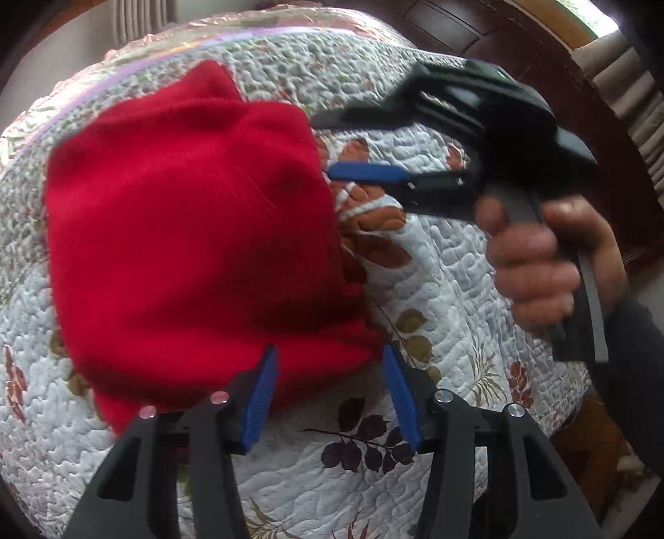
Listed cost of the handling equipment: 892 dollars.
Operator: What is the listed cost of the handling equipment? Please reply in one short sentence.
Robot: The listed cost of the handling equipment is 892 dollars.
Operator: Which is more close to camera, the point at 133,268 or the point at 510,396?
Robot: The point at 133,268.
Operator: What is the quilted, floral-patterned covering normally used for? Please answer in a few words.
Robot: Covering a bed
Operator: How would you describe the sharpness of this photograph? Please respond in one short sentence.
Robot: The photograph is somewhat soft and lacks fine detail in places.
Operator: If you stretched a string from the quilt at 448,265 straight to the red knit at 186,231, how long would it be? Round it.
Robot: 0.24 m.
Operator: Under 0.25 m from the camera, the red knit at 186,231? Answer yes or no.
Robot: Yes.
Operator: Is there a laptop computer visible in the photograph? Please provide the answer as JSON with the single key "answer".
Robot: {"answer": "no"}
